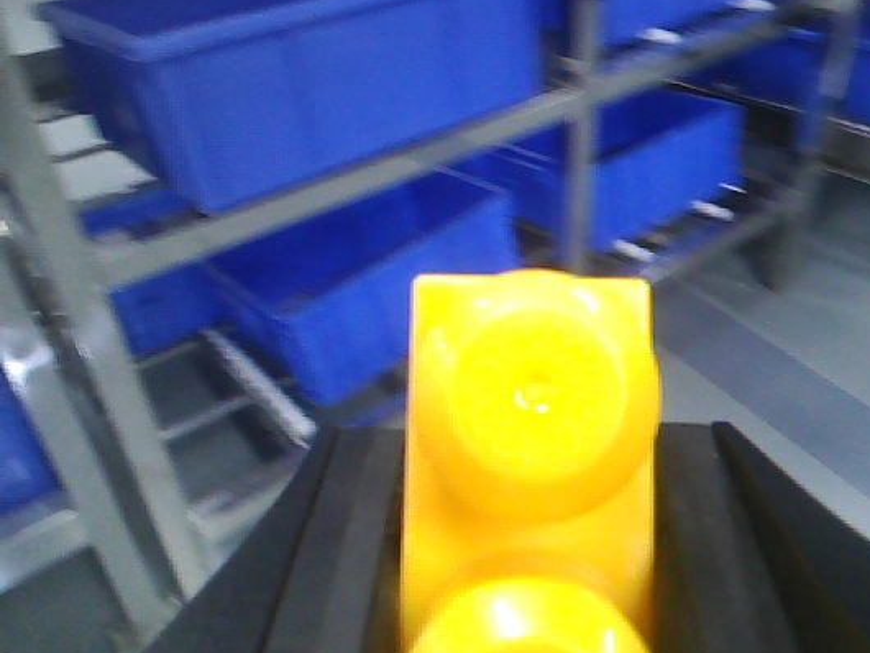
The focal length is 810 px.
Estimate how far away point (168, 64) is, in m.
0.716
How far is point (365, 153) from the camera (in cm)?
87.9
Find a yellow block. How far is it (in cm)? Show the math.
Location: (534, 386)
Edge pixels: (525, 594), (539, 271)
Span in the image = sqrt((539 - 525)**2 + (594 - 271)**2) = 323 px
Physical span ~ 3.7 cm
Distance from the camera = focal length * physical span / span in the image = 810 * 3.7 / 323 = 9.3 cm
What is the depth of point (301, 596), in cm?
8.2
